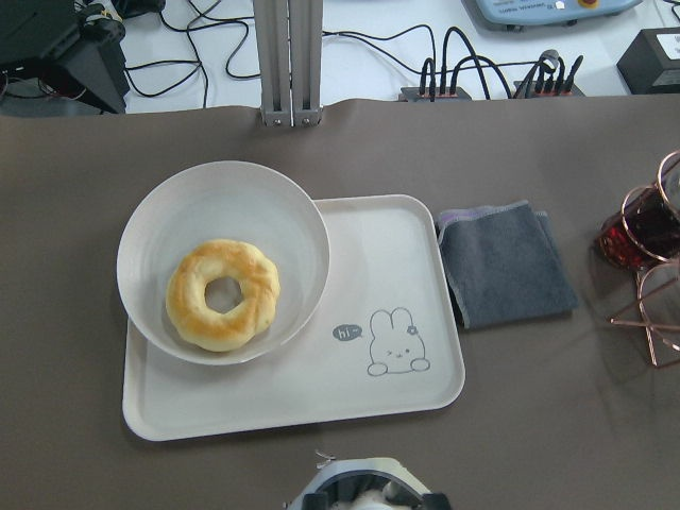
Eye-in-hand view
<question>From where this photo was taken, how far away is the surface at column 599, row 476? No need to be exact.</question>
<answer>0.44 meters</answer>
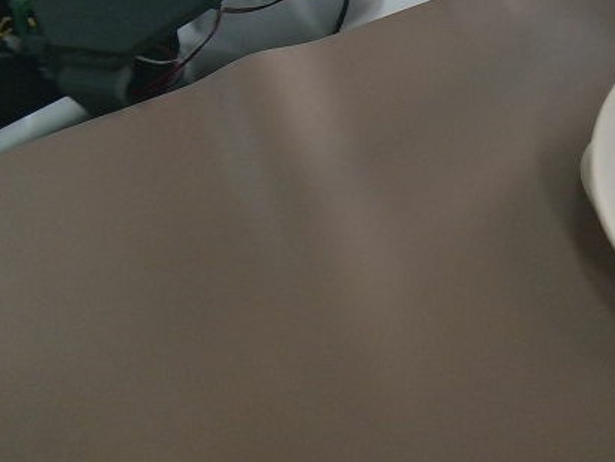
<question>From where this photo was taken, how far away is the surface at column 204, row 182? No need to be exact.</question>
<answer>0.49 meters</answer>
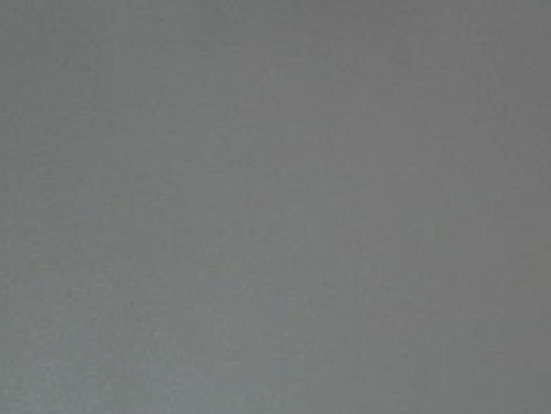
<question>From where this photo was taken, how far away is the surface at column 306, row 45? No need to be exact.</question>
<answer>0.34 meters</answer>
